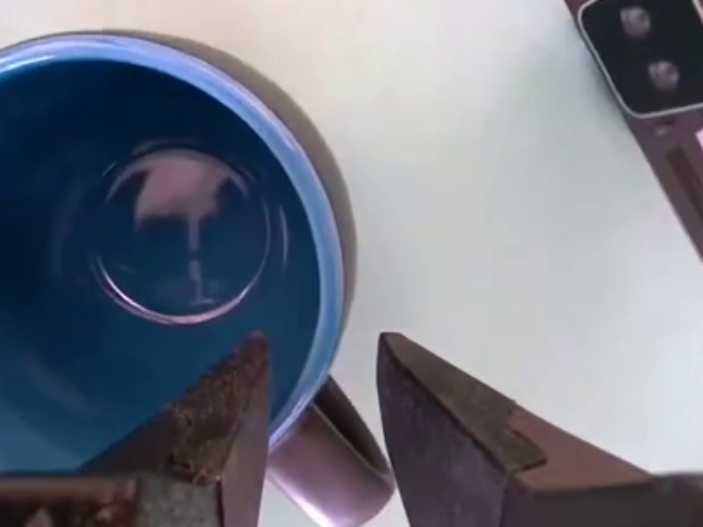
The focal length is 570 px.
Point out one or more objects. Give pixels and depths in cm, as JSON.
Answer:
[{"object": "navy mug", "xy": [98, 270], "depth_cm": 14.9}]

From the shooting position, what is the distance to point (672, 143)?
20.8cm

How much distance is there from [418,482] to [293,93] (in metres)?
0.139

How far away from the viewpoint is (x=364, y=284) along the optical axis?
0.664 feet

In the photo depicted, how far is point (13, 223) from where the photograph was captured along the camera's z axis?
121 millimetres

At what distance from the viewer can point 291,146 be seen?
8.7 centimetres

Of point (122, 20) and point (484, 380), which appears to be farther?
point (484, 380)

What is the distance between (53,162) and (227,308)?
61 mm

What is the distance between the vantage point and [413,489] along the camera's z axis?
8.7 centimetres

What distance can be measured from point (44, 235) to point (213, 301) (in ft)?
0.162

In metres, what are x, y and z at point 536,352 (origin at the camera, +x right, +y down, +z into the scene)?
(0.067, 0.032, 0.216)

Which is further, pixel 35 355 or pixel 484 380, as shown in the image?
pixel 484 380

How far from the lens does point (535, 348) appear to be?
21.6cm

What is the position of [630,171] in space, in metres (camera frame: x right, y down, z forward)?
(0.096, -0.032, 0.210)

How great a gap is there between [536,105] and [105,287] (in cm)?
15.3

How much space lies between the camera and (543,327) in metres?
0.215

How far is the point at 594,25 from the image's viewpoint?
186mm

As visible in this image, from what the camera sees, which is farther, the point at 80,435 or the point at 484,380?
the point at 484,380
